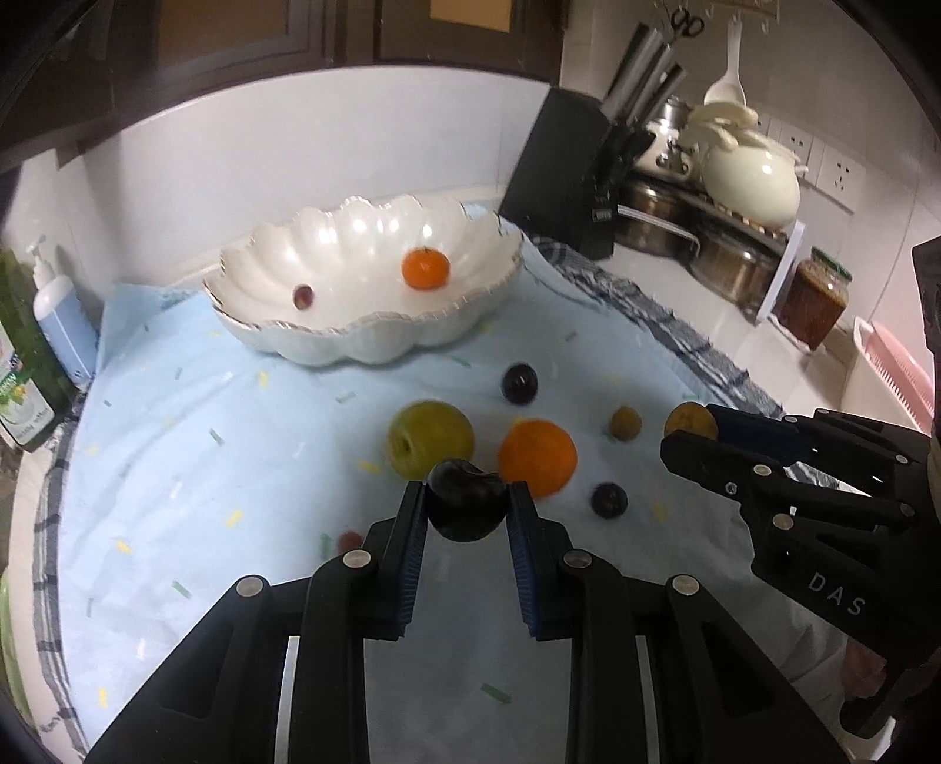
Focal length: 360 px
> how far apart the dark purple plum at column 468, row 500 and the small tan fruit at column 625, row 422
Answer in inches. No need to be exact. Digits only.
6
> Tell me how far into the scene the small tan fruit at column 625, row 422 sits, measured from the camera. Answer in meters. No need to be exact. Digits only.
0.23
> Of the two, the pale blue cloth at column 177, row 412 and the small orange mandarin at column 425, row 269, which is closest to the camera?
pale blue cloth
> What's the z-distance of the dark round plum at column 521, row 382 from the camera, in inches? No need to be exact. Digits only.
10
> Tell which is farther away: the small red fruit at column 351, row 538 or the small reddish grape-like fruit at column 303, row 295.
small reddish grape-like fruit
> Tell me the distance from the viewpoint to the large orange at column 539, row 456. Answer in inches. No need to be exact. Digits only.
7
